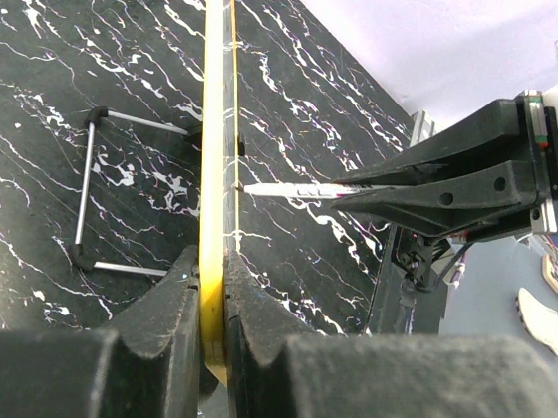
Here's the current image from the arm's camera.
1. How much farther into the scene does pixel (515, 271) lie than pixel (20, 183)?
53.6 centimetres
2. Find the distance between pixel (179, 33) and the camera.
51.8 centimetres
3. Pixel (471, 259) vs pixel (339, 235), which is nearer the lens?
Pixel (339, 235)
